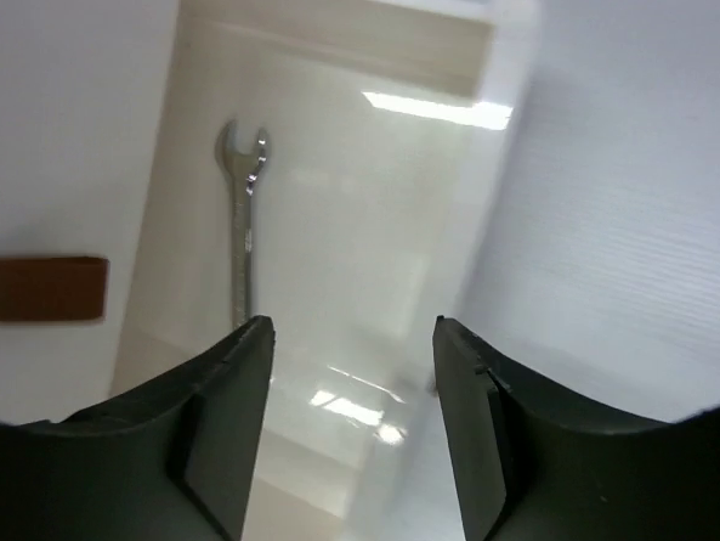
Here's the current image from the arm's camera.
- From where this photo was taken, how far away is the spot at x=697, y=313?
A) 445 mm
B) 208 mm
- B)
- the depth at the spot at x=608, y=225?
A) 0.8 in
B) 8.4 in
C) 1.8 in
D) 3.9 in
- B)
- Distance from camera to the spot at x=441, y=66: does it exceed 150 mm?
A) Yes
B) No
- A)
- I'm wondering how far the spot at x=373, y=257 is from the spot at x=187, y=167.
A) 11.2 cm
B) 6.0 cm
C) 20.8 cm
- A)
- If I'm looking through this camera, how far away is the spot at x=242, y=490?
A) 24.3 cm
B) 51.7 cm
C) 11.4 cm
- C)
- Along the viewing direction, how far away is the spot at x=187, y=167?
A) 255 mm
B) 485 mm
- A)
